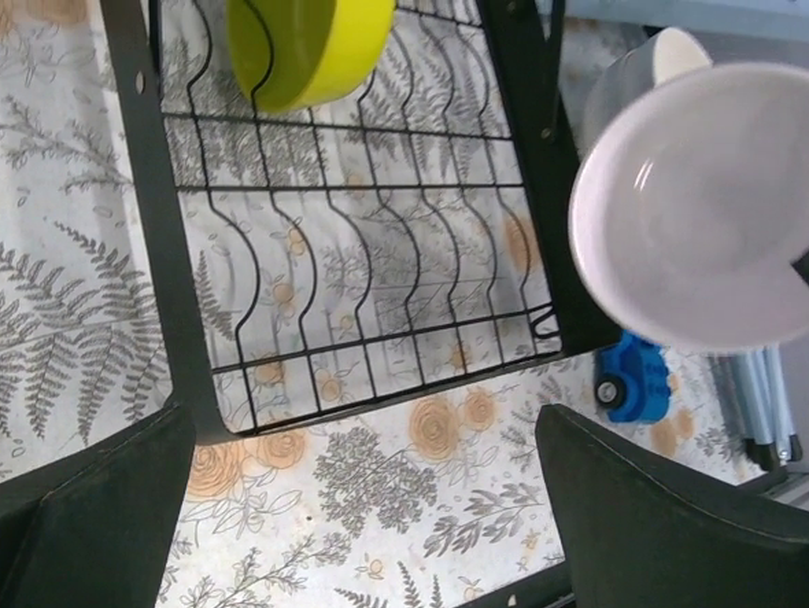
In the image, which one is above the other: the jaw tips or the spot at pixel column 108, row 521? The jaw tips.
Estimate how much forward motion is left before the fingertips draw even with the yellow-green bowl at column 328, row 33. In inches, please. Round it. 7 in.
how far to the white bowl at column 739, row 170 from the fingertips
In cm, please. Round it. 20 cm.
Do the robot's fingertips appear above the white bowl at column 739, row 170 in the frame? No.
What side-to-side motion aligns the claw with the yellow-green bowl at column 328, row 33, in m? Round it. 0.02 m to the left.
